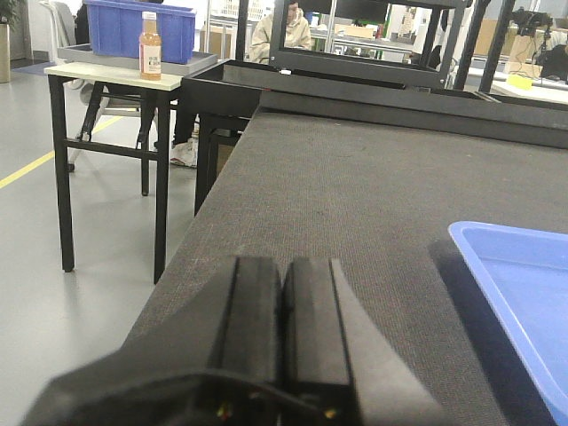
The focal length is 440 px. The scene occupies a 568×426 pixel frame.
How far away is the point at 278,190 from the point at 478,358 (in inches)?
12.60

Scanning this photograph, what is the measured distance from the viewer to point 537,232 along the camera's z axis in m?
0.45

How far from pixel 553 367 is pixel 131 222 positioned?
1692 millimetres

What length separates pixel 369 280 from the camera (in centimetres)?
39.6

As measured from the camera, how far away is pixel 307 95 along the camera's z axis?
0.97 metres

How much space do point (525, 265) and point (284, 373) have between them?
0.46 m

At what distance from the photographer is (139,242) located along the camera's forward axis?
1678 mm

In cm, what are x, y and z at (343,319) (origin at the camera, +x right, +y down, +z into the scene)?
(1.4, 2.6, 8.9)

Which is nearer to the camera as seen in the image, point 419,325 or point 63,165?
point 419,325

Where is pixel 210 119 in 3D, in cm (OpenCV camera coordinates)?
(-20.2, -23.3, 139.1)

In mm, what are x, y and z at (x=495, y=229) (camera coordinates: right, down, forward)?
(221, 37, 445)

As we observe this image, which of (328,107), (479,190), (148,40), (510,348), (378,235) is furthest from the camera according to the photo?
(148,40)

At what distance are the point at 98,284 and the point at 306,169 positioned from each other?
1.02 metres

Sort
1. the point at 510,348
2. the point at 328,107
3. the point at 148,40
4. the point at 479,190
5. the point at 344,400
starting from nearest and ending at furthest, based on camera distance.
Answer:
1. the point at 344,400
2. the point at 510,348
3. the point at 479,190
4. the point at 328,107
5. the point at 148,40

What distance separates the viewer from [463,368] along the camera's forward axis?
306 millimetres

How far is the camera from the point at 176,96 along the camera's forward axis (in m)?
1.34

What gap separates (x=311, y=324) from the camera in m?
0.09

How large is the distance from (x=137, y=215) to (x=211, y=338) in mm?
1895

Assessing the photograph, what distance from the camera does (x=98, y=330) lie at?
4.107ft

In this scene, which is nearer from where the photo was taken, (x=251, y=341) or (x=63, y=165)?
(x=251, y=341)

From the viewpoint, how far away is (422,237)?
0.49m

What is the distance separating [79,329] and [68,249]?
33.1 centimetres

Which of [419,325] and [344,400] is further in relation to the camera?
[419,325]
